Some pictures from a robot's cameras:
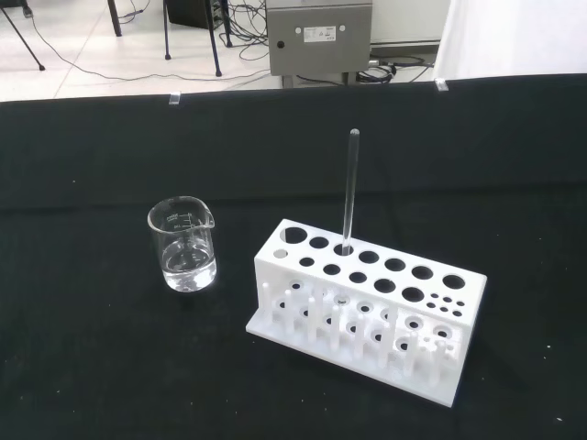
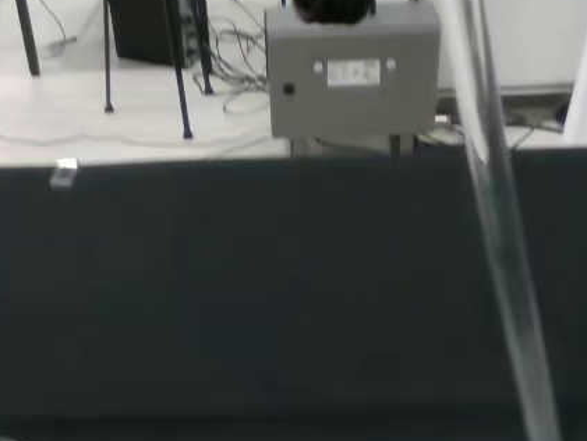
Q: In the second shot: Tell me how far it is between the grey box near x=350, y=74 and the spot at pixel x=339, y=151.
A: I get 30.3 cm.
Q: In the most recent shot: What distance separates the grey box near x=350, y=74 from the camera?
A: About 220.4 cm.
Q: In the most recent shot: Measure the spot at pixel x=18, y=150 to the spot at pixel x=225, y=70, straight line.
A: Roughly 81.1 cm in a straight line.
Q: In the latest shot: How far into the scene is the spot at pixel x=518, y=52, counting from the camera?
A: Somewhere near 250.7 cm.
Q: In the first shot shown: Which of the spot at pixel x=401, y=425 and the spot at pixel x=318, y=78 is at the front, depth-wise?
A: The spot at pixel x=401, y=425 is nearer.
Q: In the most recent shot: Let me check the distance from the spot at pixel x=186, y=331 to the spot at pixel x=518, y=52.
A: 213.7 cm
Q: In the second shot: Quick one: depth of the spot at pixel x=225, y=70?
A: Close to 297.8 cm.
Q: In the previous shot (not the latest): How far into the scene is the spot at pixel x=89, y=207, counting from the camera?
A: That's 80.2 cm.
